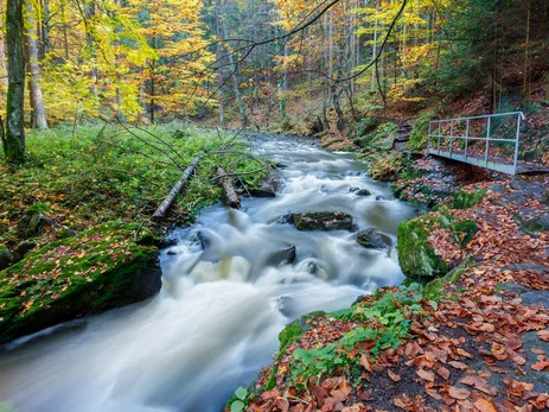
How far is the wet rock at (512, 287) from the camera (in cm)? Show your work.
Edge pixels: (496, 286), (528, 289)
True size ≈ 31.6 cm
Size in pixels = √((528 − 496)² + (289 − 286)²) = 32 px
Focal length ≈ 310 px
Depth = focal length × true size ÷ size in pixels = 310 × 31.6 ÷ 32 = 306.1 cm
